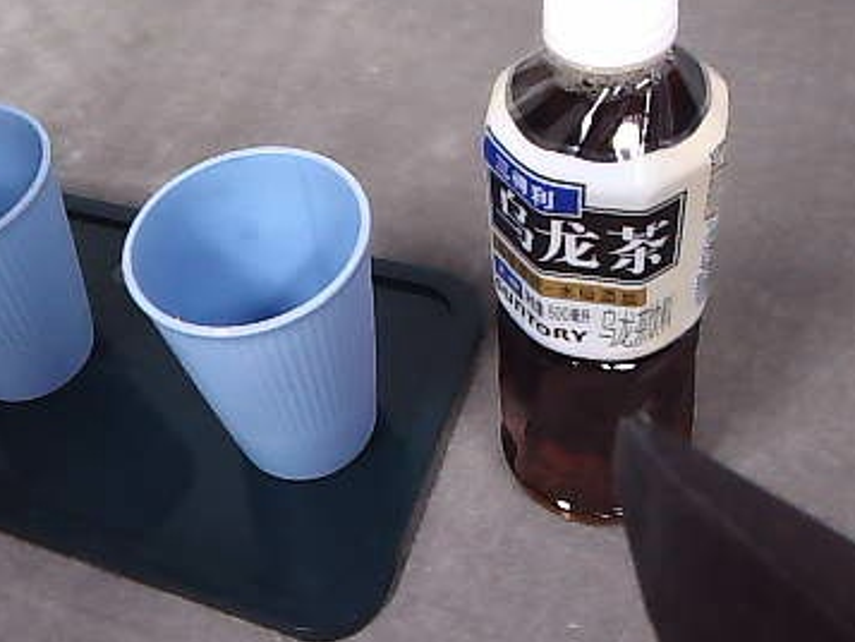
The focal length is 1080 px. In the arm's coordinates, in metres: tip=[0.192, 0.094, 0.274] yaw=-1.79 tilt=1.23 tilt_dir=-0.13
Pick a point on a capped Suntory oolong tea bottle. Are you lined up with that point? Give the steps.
Capped Suntory oolong tea bottle: pixel (599, 238)
Spot straight below the gripper: below the image
Offset right in the image ≈ 0.058 m
Offset up in the image ≈ 0.126 m
Image right, in the arm's axes = (cos(yaw), sin(yaw)) = (cos(-1.79), sin(-1.79)) = (-0.217, -0.976)
Image up, in the arm's axes = (-sin(yaw), cos(yaw)) = (0.976, -0.217)
Move = offset right × image right + offset up × image up = 0.058 × (-0.217, -0.976) + 0.126 × (0.976, -0.217) = (0.110, -0.084) m
Goal = tip + move = (0.192, 0.094) + (0.110, -0.084) = (0.302, 0.010) m
Distance to move = √(0.110² + (-0.084)²) = 0.138 m
Lined up (within 0.02 m)? 0.138 ≥ 0.02, so no
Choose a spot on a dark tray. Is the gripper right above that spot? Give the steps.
Dark tray: pixel (415, 453)
Spot straight below the gripper: below the image
Offset right in the image ≈ -0.005 m
Offset up in the image ≈ 0.165 m
Image right, in the arm's axes = (cos(yaw), sin(yaw)) = (cos(-1.79), sin(-1.79)) = (-0.217, -0.976)
Image up, in the arm's axes = (-sin(yaw), cos(yaw)) = (0.976, -0.217)
Move = offset right × image right + offset up × image up = -0.005 × (-0.217, -0.976) + 0.165 × (0.976, -0.217) = (0.162, -0.031) m
Goal = tip + move = (0.192, 0.094) + (0.162, -0.031) = (0.354, 0.063) m
Distance to move = √(0.162² + (-0.031)²) = 0.165 m
Lined up (within 0.02 m)? 0.165 ≥ 0.02, so no
